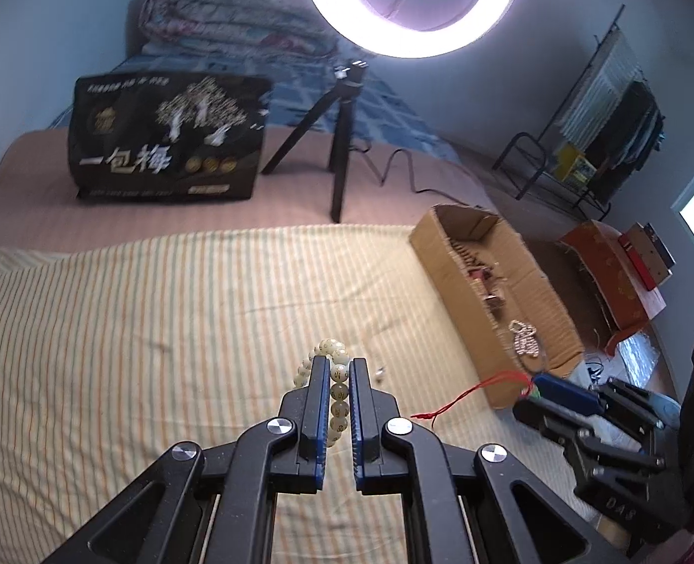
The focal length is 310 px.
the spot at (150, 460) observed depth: 16.1 cm.
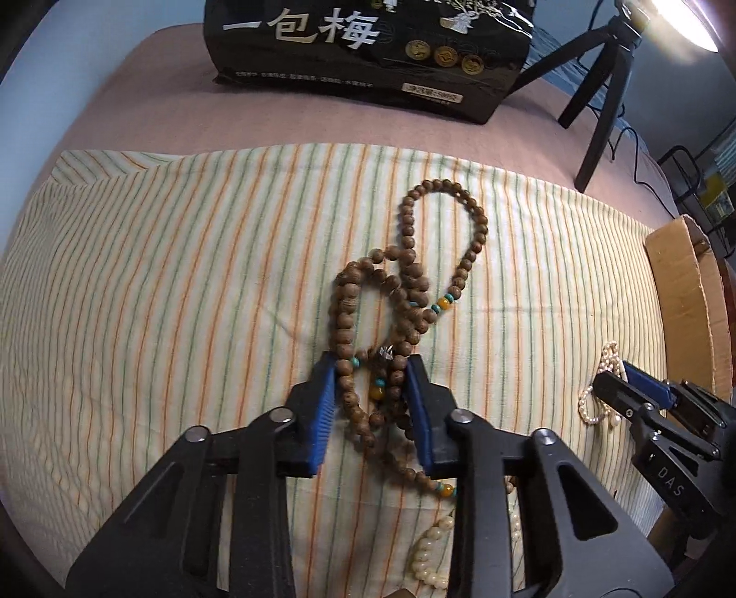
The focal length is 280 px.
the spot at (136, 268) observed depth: 11.2 cm.
